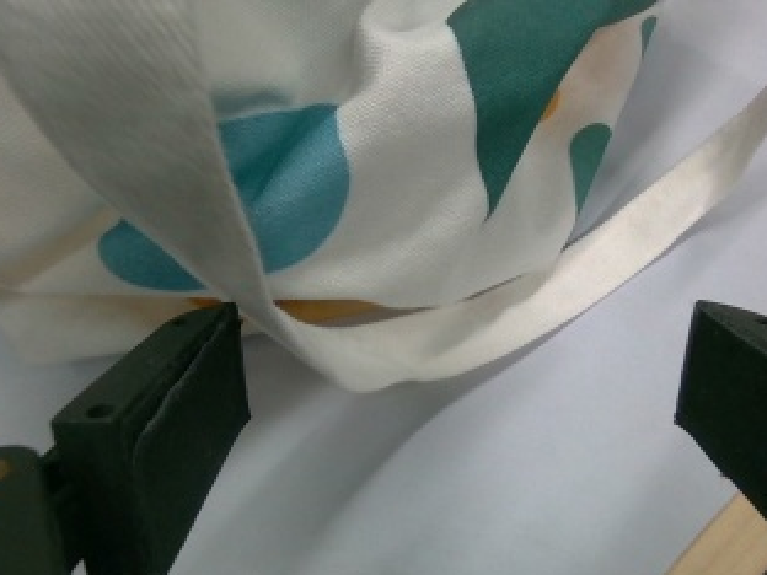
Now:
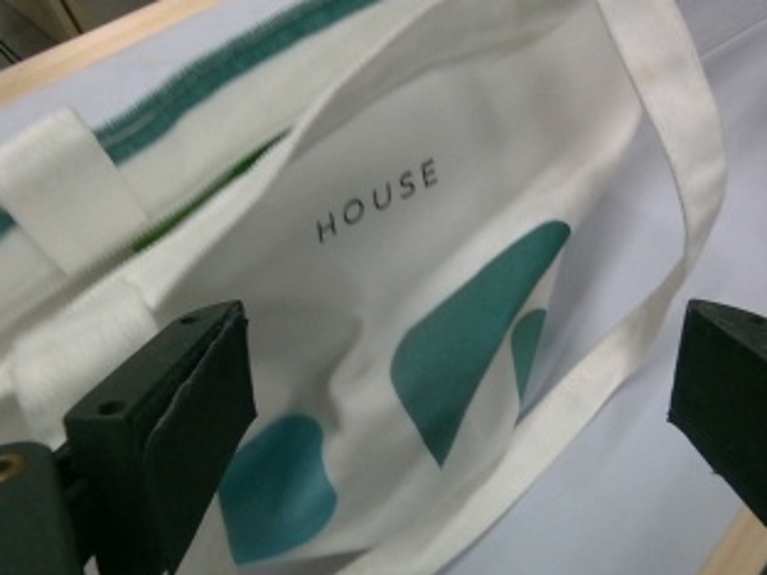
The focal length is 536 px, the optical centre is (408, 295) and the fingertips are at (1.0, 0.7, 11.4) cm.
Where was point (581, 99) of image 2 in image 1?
out of view
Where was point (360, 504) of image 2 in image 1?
[376, 224]
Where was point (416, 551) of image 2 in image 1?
[433, 351]
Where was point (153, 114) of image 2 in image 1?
out of view
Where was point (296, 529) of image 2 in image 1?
[285, 227]
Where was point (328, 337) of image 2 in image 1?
out of view
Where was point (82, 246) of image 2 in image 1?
out of view
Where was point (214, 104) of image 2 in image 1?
out of view
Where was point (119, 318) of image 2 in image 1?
out of view
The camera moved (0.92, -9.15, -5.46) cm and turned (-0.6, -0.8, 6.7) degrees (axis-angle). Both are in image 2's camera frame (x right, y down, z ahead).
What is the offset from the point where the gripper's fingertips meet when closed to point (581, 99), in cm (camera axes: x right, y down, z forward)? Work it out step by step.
Same point in image 1: out of view, so can't triangulate
Depth ≈ 24.7 cm
Right of the camera = (x - centre x) × depth / focal length = (581 - 408) × 24.7 / 536 = 8.0 cm
Down from the camera = (y - centre y) × depth / focal length = (99 - 295) × 24.7 / 536 = -9.0 cm
Offset = (right, down, depth) - fingertips = (8.0, -9.0, 24.7) - (1.0, 0.7, 11.4) = (7.0, -9.7, 13.3) cm
Is that point where the fingertips would close? no
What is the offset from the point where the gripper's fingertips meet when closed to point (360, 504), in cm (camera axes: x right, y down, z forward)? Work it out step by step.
Same point in image 1: (376, 224)
Lens distortion: small
With the camera's turn undone = (376, 224) rotated by (0.6, 0.8, -6.7) degrees = (375, 222)
Shift in y = 222 - 504 = -282 px
Pixels from centre = 222 - 295 = -73 px
Depth = (focal length × move down - pixels from centre × move ahead) / shift = (536 × (-9.15) - (-73) × (-5.46)) / (-282) = (-4904.4 - 398.58) / (-282) = -5302.98 / (-282) = 18.8 cm
Right of the camera = (x - centre x) × depth / focal length = (360 - 408) × 18.8 / 536 = -1.7 cm
Down from the camera = (y - centre y) × depth / focal length = (504 - 295) × 18.8 / 536 = 7.3 cm
Offset = (right, down, depth) - fingertips = (-1.7, 7.3, 18.8) - (1.0, 0.7, 11.4) = (-2.7, 6.6, 7.4) cm
Is that point where the fingertips would close? no
